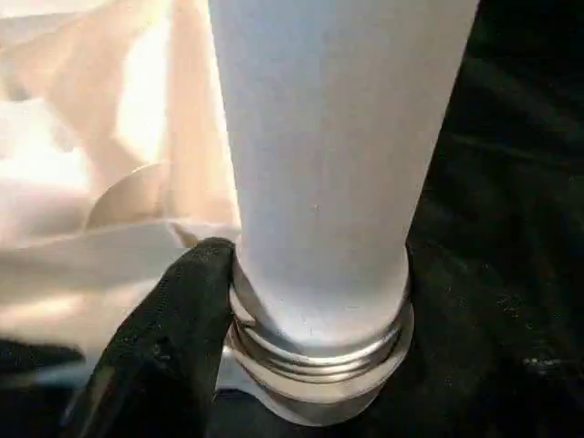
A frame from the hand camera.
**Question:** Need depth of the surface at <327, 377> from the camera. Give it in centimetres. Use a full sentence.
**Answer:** The surface at <327, 377> has a depth from the camera of 9.1 cm.

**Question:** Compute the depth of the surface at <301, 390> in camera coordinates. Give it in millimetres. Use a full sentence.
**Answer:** From the lens, the surface at <301, 390> is about 92 mm away.

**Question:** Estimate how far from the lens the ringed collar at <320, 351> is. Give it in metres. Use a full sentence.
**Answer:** The ringed collar at <320, 351> sits 0.089 m from the camera.

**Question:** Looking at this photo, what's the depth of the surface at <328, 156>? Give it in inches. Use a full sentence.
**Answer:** In camera coordinates, the surface at <328, 156> has a depth of 2.4 in.

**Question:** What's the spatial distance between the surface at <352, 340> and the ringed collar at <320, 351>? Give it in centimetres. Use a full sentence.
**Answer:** The distance separating the surface at <352, 340> and the ringed collar at <320, 351> is roughly 0.8 cm.

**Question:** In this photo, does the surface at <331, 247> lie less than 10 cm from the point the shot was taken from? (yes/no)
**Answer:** yes

